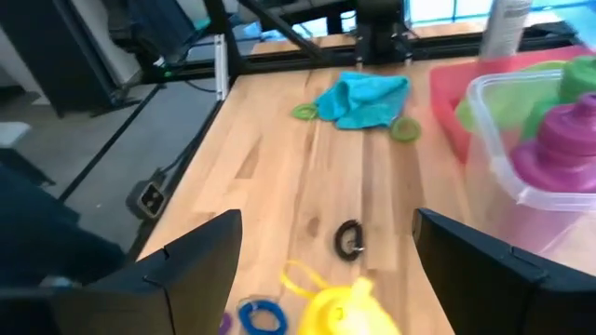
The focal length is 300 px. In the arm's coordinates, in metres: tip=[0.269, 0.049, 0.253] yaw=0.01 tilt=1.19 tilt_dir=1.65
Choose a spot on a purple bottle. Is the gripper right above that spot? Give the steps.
Purple bottle: pixel (553, 159)
Where the gripper would land: (350, 306)
Offset right in the picture ≈ 0.176 m
Offset up in the picture ≈ 0.115 m
Picture right, in the arm's axes = (cos(yaw), sin(yaw)) = (cos(0.01), sin(0.01)) = (1.000, 0.010)
Picture up, in the arm's axes = (-sin(yaw), cos(yaw)) = (-0.010, 1.000)
Move = offset right × picture right + offset up × picture up = 0.176 × (1.000, 0.010) + 0.115 × (-0.010, 1.000) = (0.175, 0.117) m
Target = tip + move = (0.269, 0.049) + (0.175, 0.117) = (0.444, 0.166) m
Length of the move = √(0.175² + 0.117²) = 0.211 m
Lined up (within 0.02 m)? 0.211 ≥ 0.02, so no
